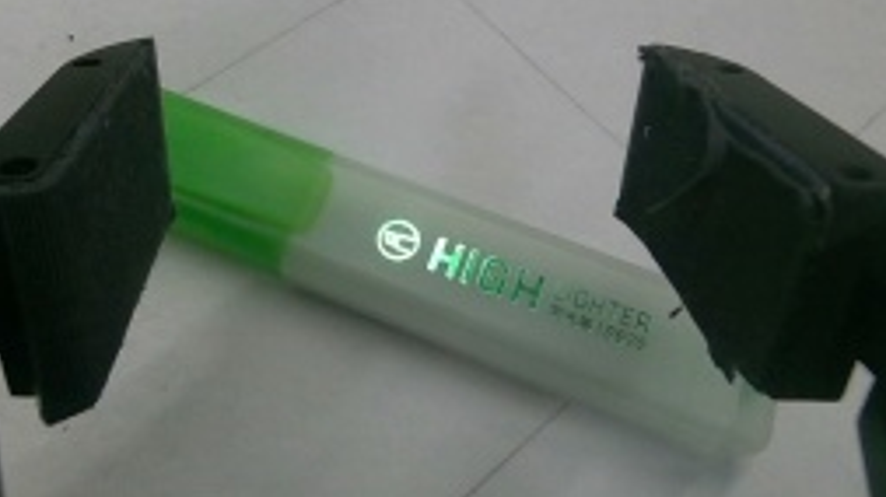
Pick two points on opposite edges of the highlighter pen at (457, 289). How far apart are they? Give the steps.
Actual size ~ 2.3 cm
Edges: (436, 342), (488, 215)
Apparent size = sqrt((488 - 436)**2 + (342 - 215)**2) = 137 px
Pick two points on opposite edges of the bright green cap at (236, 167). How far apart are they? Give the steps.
Actual size ~ 2.3 cm
Edges: (208, 243), (253, 125)
Apparent size = sqrt((253 - 208)**2 + (243 - 125)**2) = 126 px
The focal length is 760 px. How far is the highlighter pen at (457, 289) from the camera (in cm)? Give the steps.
Distance from the camera = focal length * actual size / apparent size = 760 * 2.3 / 137 = 12.8 cm
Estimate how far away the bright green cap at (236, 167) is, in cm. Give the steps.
Distance from the camera = focal length * actual size / apparent size = 760 * 2.3 / 126 = 13.9 cm
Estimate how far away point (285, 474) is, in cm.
12.3
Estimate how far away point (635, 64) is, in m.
0.163
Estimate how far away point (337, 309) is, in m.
0.137
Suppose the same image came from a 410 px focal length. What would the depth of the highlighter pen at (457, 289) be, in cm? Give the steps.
Distance from the camera = focal length * actual size / apparent size = 410 * 2.3 / 137 = 6.9 cm
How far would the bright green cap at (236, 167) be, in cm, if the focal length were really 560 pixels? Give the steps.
Distance from the camera = focal length * actual size / apparent size = 560 * 2.3 / 126 = 10.2 cm
